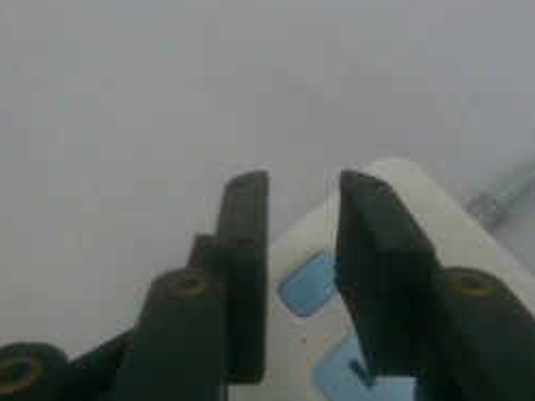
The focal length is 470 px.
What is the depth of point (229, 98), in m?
0.19
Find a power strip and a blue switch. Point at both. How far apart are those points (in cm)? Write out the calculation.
Power strip: at (316, 399), depth ≈ 12.0 cm
Blue switch: at (309, 287), depth ≈ 13.1 cm
Offset in the image plane ≈ 2.6 cm
Depth offset = 13.1 - 12.0 = 1.1 cm
Straight-line distance = √(offset in the image plane² + depth offset²) = √(2.6² + 1.1²) = 2.8 cm
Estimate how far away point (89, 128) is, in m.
0.18
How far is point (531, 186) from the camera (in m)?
0.17
